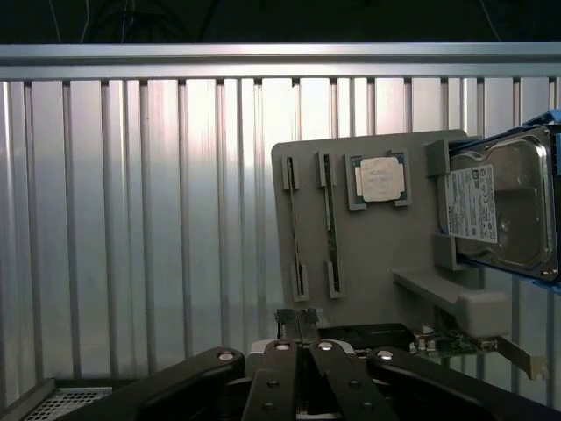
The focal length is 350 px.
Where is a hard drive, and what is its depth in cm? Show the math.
Pixel: (497, 190)
Endpoints: (497, 136), (497, 267)
Size in the image = 267 - 136 = 131 px
Actual size ~ 10.3 cm
Distance from the camera = focal length * actual size / size in the image = 350 * 10.3 / 131 = 27.5 cm
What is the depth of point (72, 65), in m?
0.36
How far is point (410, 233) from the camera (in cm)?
36.0
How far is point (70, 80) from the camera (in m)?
0.36
